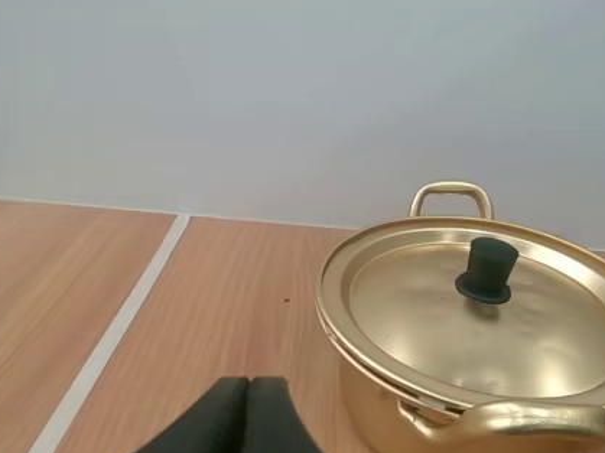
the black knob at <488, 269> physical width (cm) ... 2.1
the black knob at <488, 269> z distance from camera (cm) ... 26.8
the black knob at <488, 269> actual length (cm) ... 3.2
